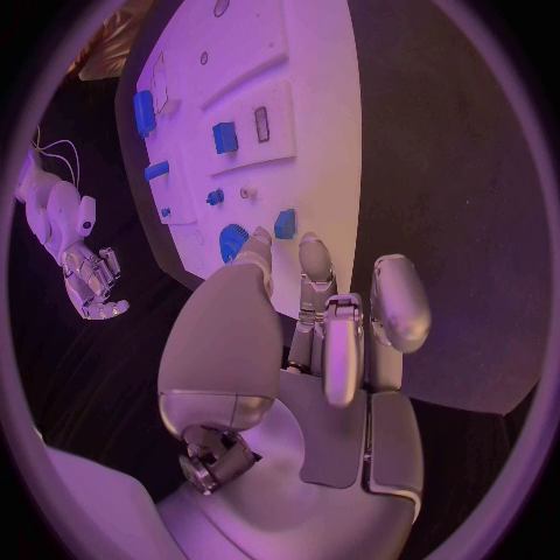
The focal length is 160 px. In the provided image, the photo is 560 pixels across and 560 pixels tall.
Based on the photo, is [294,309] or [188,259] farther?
[188,259]

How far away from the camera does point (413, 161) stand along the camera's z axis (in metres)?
0.08

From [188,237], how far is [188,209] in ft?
0.25

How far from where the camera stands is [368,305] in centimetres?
15.8

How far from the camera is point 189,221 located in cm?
23.0

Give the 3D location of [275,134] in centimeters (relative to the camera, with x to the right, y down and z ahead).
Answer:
(-0.5, -9.5, 11.0)

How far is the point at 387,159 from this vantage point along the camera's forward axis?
8.8 cm

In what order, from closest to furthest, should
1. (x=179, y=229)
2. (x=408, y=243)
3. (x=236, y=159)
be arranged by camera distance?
1. (x=408, y=243)
2. (x=236, y=159)
3. (x=179, y=229)

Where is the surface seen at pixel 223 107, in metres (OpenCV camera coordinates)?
(-0.059, -0.137, 0.117)

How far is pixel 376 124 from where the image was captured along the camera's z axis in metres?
0.08

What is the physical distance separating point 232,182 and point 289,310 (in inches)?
6.15

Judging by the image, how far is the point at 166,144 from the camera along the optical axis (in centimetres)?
17.9

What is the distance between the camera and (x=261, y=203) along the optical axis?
0.528 ft

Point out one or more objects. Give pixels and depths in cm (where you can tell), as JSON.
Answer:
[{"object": "table", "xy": [467, 210]}, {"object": "task board", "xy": [333, 130], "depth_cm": 9.6}]

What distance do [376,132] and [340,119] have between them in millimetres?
27

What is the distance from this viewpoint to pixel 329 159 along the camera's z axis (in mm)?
108

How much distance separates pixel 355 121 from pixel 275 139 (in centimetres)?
6.3

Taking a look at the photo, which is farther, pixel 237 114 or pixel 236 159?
pixel 236 159
